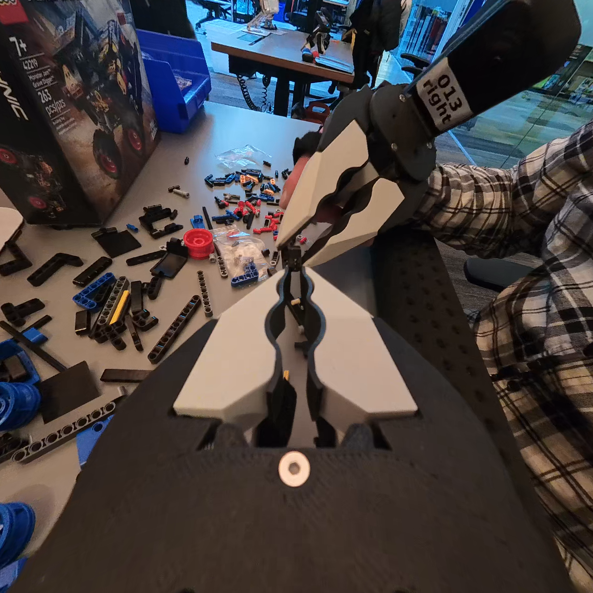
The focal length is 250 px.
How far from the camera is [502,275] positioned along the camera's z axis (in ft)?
1.522

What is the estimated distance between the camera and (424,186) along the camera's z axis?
0.197 metres

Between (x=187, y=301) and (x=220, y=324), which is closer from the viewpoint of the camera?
(x=220, y=324)

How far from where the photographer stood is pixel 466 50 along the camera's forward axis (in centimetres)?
14.4

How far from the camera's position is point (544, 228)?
11.63 inches

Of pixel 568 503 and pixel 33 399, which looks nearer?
pixel 33 399

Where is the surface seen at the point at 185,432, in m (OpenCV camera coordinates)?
(-0.026, 0.032, 0.059)

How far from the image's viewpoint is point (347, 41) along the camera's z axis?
2.120 meters

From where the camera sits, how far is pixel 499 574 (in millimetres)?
38

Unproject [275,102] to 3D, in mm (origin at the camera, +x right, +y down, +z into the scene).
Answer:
(-126, -1160, 1487)

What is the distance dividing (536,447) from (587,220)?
207mm

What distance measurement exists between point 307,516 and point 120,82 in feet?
1.498

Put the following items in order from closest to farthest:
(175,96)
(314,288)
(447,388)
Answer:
(447,388) → (314,288) → (175,96)

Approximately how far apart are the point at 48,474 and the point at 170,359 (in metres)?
0.164

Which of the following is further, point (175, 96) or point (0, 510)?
point (175, 96)

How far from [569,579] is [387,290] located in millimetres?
219

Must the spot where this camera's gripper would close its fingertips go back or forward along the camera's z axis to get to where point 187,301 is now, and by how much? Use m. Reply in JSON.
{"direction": "forward", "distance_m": 0.093}

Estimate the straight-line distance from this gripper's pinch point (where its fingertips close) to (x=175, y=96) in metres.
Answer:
0.459

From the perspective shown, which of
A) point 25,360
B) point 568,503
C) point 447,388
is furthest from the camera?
point 568,503

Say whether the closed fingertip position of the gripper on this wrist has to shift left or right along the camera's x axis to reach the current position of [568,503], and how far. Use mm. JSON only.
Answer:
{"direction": "right", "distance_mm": 229}

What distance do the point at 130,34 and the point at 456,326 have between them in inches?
21.23

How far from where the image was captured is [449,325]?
0.815ft

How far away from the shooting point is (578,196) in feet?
0.759

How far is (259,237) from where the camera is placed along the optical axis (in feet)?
1.051

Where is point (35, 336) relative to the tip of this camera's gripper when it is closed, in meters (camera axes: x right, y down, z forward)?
(-0.205, 0.047, 0.044)

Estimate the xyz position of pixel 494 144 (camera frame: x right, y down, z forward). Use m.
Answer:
(2.519, -1.931, 3.159)

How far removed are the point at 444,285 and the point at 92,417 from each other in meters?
0.342
